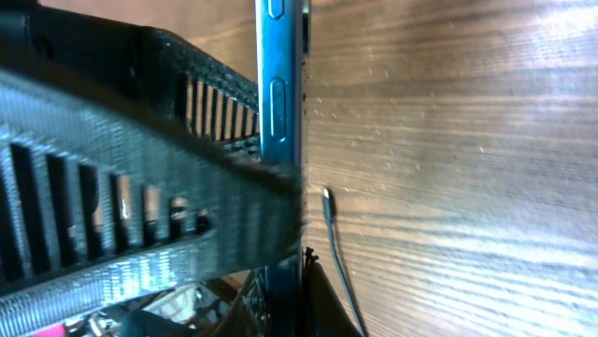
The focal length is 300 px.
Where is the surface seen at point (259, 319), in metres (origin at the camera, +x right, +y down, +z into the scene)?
(-0.007, 0.030, 0.060)

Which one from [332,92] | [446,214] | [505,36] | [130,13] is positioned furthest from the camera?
[130,13]

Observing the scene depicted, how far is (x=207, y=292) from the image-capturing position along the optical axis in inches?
18.67

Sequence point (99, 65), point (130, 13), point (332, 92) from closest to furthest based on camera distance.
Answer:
point (99, 65), point (332, 92), point (130, 13)

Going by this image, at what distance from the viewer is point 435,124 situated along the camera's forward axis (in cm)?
19.9

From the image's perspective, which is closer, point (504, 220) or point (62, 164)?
point (62, 164)

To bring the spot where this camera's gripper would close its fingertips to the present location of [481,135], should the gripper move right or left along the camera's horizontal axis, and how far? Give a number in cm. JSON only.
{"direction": "right", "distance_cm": 11.2}

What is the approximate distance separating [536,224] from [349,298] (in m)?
0.177

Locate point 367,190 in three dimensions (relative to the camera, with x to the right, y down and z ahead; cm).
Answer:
(5.9, 1.9, 25.0)

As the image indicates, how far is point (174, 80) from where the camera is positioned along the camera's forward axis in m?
0.129

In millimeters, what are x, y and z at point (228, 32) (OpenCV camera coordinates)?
(-72, -143, 320)

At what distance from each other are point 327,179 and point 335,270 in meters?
0.095

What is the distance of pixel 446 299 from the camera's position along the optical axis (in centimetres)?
22.5

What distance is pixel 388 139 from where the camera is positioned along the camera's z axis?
226mm

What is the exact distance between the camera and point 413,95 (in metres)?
0.204

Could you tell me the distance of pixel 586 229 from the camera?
159 mm

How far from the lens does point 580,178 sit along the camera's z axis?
0.156 m

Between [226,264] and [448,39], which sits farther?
[448,39]

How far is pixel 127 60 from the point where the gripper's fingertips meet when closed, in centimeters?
10.3

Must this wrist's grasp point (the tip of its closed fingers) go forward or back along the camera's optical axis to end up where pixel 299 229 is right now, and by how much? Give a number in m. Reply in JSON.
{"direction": "back", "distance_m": 0.036}

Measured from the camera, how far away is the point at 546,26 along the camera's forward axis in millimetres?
150

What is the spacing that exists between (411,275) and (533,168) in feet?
0.395

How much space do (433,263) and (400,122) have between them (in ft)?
0.356

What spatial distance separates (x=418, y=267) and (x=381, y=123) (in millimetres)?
116

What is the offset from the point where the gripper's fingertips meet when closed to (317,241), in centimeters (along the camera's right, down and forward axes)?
(2.1, 4.1, 21.4)

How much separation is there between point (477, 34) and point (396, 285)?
195mm
